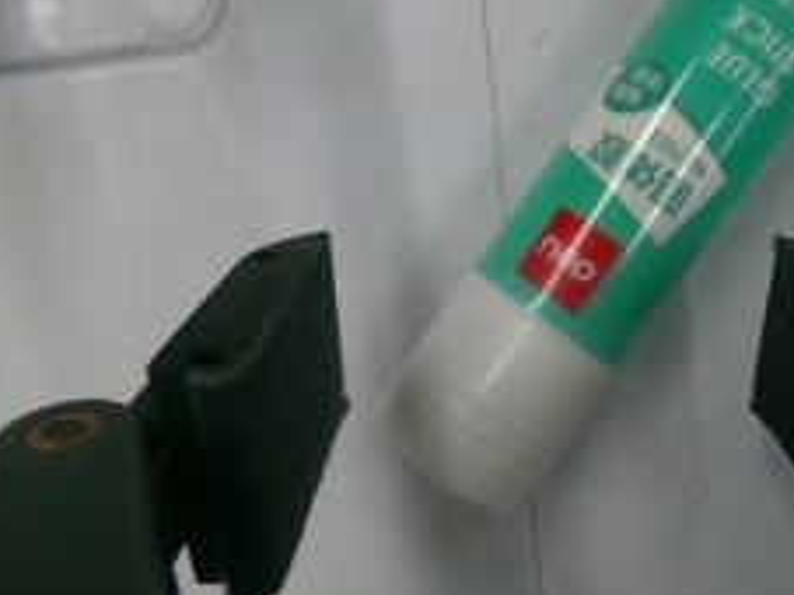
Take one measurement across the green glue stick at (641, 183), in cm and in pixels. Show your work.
Actual size ≈ 2.3 cm
Endpoints: (570, 132), (709, 232)
Size in the image = √((709 - 570)² + (232 - 132)²) = 171 px
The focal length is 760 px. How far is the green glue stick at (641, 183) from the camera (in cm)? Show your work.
Distance = focal length × actual size / size in the image = 760 × 2.3 / 171 = 10.2 cm
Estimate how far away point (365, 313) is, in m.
0.13
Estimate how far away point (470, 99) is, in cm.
12.1
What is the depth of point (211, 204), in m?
0.13
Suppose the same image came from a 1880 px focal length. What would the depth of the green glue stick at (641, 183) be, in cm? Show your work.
Distance = focal length × actual size / size in the image = 1880 × 2.3 / 171 = 25.3 cm
